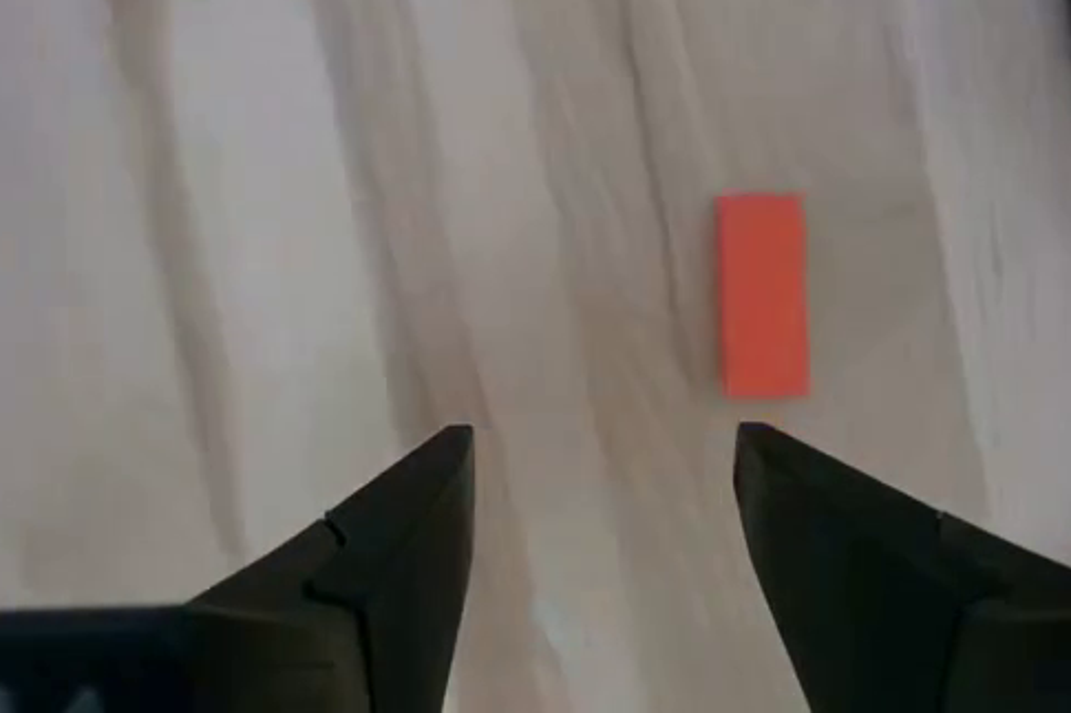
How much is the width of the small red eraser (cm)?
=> 2.0 centimeters
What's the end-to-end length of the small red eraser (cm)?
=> 4.7 centimeters
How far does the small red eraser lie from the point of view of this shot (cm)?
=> 16.8 centimeters
